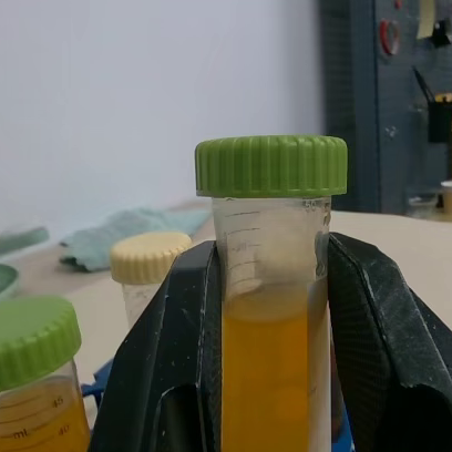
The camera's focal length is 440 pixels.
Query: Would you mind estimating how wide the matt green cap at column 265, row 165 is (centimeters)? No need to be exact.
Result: 1
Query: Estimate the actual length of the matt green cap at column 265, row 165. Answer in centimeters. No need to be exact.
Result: 3
